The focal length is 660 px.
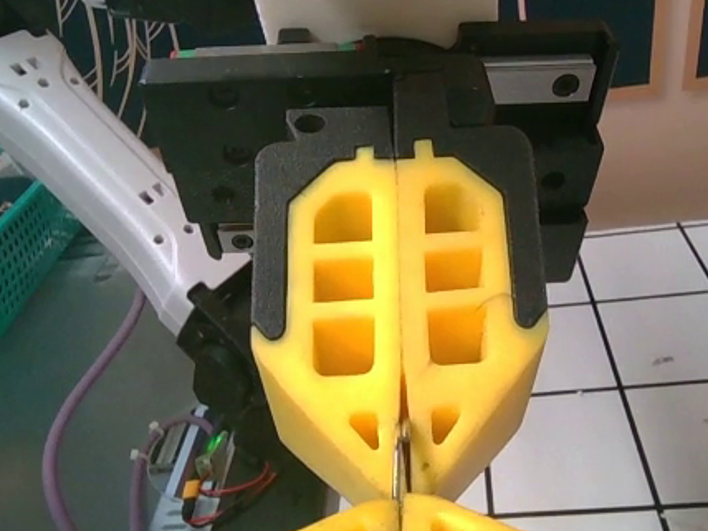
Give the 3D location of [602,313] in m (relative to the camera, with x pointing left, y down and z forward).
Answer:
(-0.205, 0.039, 0.527)

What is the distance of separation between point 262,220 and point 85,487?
43.9 centimetres

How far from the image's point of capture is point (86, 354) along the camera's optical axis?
0.613 m

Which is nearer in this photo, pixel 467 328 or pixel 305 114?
pixel 467 328

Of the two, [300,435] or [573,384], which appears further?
[573,384]

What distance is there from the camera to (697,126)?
627mm

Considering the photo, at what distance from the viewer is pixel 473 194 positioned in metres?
0.120

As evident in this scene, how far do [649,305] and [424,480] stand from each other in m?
0.482

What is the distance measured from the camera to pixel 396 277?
0.373 feet

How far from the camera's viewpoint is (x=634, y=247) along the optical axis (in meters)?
0.593

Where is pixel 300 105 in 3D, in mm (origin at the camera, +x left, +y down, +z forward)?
(11, -34, 139)

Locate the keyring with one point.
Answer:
[396, 468]

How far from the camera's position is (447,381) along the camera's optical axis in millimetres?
106

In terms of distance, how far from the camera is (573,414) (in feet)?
1.467

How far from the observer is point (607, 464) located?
40.9 cm

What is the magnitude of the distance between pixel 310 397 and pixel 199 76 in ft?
0.232

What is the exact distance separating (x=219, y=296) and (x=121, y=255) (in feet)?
0.222

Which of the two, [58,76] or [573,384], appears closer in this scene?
[58,76]
